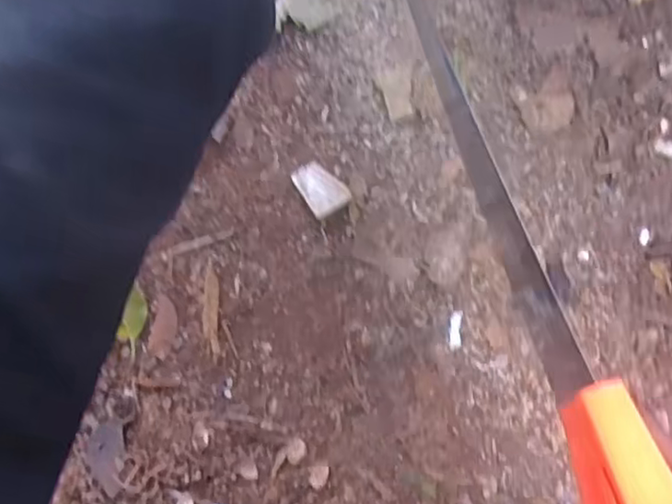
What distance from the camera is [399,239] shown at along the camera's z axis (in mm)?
425

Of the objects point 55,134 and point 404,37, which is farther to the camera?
point 404,37

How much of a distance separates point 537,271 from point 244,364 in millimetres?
200

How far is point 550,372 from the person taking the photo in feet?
1.38

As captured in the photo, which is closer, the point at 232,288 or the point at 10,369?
the point at 10,369

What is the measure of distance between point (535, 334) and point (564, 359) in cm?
2.4

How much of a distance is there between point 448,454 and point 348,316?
0.11 m

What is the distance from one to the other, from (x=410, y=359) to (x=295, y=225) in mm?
115

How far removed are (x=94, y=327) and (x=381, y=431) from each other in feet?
0.91

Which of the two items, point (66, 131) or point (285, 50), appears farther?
point (285, 50)

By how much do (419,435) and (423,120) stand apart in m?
0.21

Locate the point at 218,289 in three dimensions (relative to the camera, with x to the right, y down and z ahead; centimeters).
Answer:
(-7.7, 2.5, 43.0)

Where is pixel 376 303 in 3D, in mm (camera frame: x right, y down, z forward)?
(26, 33, 425)

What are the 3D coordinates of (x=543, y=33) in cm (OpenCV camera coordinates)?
(13.7, -14.5, 43.1)

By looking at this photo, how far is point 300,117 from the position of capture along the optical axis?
437 millimetres

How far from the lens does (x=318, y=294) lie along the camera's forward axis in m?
0.43

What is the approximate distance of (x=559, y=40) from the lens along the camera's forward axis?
43.0 centimetres

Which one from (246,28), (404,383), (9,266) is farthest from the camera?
(404,383)

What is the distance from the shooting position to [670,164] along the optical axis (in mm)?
425

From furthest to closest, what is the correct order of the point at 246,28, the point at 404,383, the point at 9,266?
the point at 404,383 > the point at 246,28 > the point at 9,266

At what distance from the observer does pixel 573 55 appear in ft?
1.41

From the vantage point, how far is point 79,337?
0.569 ft

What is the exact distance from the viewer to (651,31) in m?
0.43
